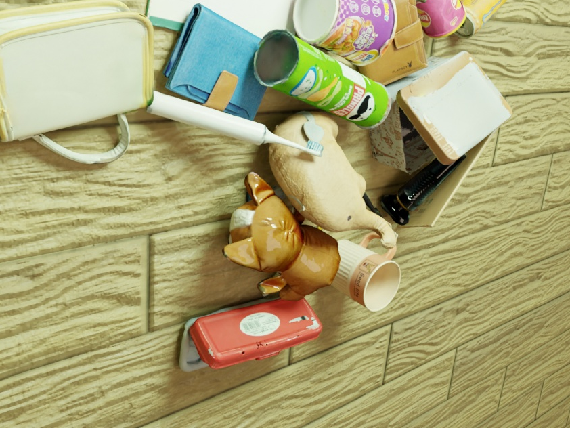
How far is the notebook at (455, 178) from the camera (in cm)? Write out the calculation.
Edge pixels: (494, 134), (405, 226)
True size across the line of sight: about 22.0 cm
Size in pixels = sqrt((494 - 405)^2 + (226 - 134)^2) = 128 px
Focal length: about 620 px
Depth = focal length * true size / size in pixels = 620 * 22.0 / 128 = 106.6 cm
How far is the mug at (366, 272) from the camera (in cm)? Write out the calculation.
Edge pixels: (370, 233), (370, 311)
True size across the line of sight: about 12.5 cm
Size in pixels = 311 - 233 = 78 px
Depth = focal length * true size / size in pixels = 620 * 12.5 / 78 = 99.4 cm
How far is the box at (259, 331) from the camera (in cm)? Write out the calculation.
Edge pixels: (180, 351), (320, 321)
True size across the line of sight: about 20.8 cm
Size in pixels = sqrt((320 - 180)^2 + (351 - 321)^2) = 143 px
Depth = focal length * true size / size in pixels = 620 * 20.8 / 143 = 90.2 cm
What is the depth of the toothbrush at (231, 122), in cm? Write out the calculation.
Edge pixels: (150, 102), (321, 153)
True size across the line of sight: about 21.4 cm
Size in pixels = sqrt((321 - 150)^2 + (153 - 102)^2) = 178 px
Depth = focal length * true size / size in pixels = 620 * 21.4 / 178 = 74.5 cm
